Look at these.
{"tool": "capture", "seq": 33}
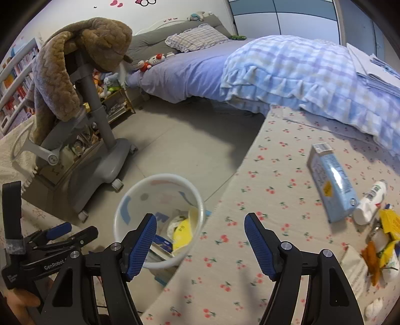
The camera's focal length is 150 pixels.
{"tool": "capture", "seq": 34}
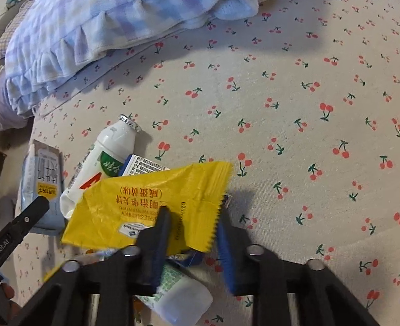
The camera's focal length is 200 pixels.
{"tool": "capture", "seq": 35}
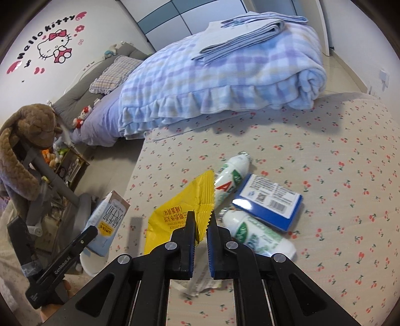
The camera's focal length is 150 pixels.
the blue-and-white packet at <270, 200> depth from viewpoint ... 20 centimetres
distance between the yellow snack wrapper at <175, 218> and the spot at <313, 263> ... 19 centimetres
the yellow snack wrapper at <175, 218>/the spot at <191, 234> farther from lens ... The yellow snack wrapper at <175, 218>
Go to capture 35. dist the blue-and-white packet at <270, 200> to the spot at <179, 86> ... 31 centimetres
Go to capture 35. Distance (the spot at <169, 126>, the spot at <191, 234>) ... 38 centimetres
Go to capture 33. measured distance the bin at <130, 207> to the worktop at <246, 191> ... 24 centimetres
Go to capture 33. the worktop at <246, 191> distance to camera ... 24 centimetres
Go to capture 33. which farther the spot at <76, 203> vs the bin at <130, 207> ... The spot at <76, 203>
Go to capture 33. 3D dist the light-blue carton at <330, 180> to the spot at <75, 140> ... 179 centimetres
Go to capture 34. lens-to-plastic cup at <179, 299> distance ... 10 centimetres
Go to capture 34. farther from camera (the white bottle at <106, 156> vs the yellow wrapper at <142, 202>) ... The white bottle
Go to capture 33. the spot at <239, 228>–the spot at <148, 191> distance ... 22 centimetres
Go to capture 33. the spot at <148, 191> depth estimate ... 33 centimetres
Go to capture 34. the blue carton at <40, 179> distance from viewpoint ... 19 centimetres
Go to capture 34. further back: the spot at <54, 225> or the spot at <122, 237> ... The spot at <54, 225>
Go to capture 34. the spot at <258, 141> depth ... 16 centimetres
